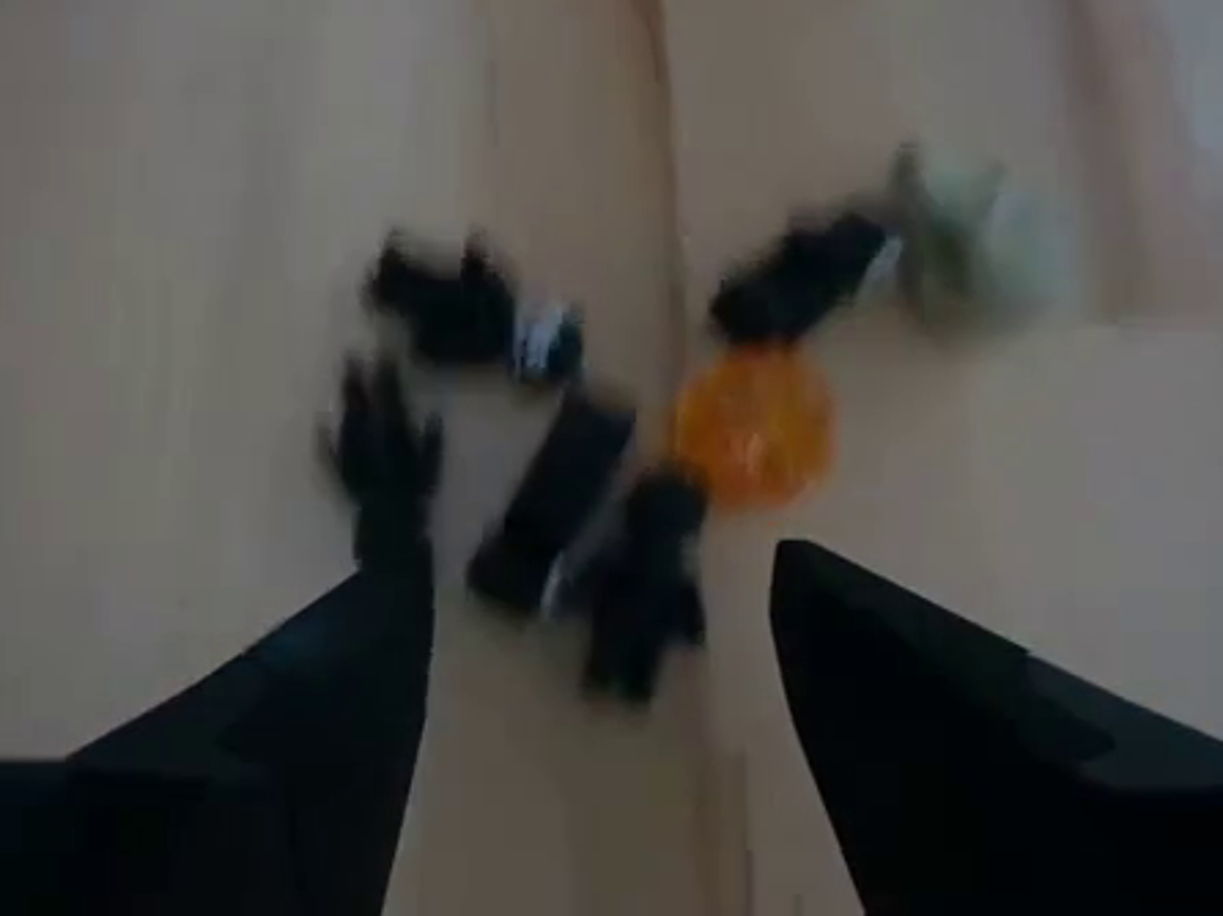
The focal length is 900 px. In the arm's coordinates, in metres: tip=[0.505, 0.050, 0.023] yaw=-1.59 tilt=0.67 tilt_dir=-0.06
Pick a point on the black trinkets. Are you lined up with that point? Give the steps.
Black trinkets: at (574, 489)
Where the gripper would land if lowered straight down: (579, 599)
Error right in the picture ≈ 0.000 m
Error up in the picture ≈ 0.015 m
Picture right, in the arm's axes = (cos(yaw), sin(yaw)) = (cos(-1.59), sin(-1.59)) = (-0.019, -1.000)
Picture up, in the arm's axes = (-sin(yaw), cos(yaw)) = (1.000, -0.019)
Move = error right × picture right + error up × picture up = 0.000 × (-0.019, -1.000) + 0.015 × (1.000, -0.019) = (0.015, 0.000) m
Target = tip + move = (0.505, 0.050) + (0.015, 0.000) = (0.520, 0.050) m
Length of the move = √(0.015² + 0.000²) = 0.015 m
Lined up (within 0.02 m)? 0.015 < 0.02, so yes
